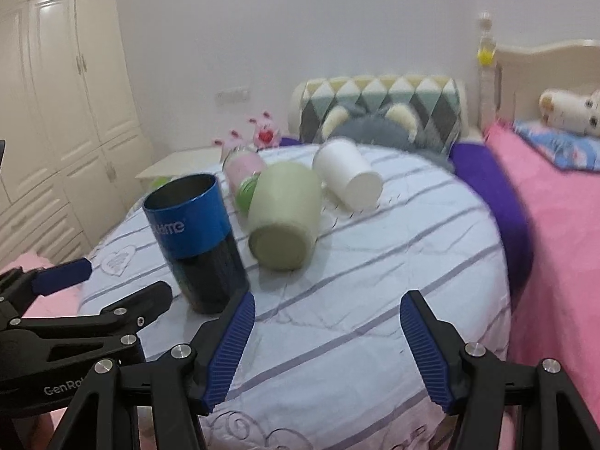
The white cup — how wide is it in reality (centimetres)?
about 6.0 centimeters

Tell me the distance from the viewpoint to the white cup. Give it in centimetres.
about 32.4 centimeters

